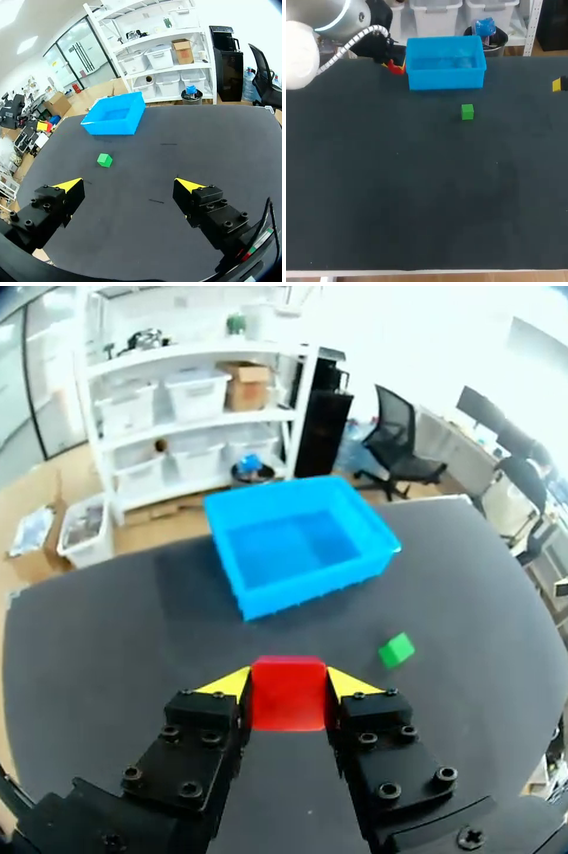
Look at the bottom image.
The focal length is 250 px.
Question: Work out how far the red cube @ [287, 692] is from the camera's viewpoint. I need it in meters.
Answer: About 0.101 m.

Question: Please determine whether the surface at [389, 448] is closer to the camera than the surface at [425, 591]. Answer yes or no.
Answer: No.

Question: Tell which is farther away: the surface at [331, 392] or the surface at [278, 550].
Answer: The surface at [331, 392] is deeper.

Question: What's the as-the-crow-flies distance from the surface at [278, 550] to the red cube @ [287, 692] (meters)?
Answer: Roughly 0.281 m in a straight line.

Question: Need depth of the surface at [396, 649] from the camera. I need it in meters.
Answer: It's about 0.271 m away.

